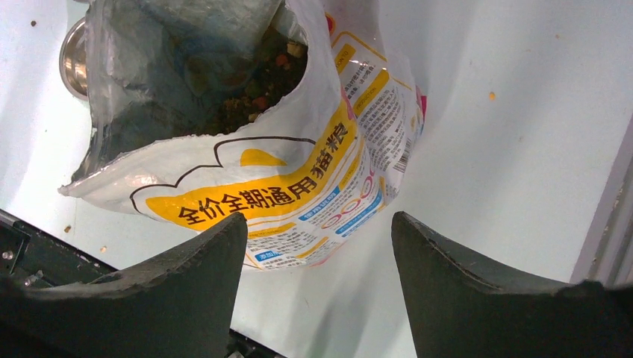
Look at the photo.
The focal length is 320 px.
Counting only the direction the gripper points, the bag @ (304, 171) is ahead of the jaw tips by 3.0 cm.
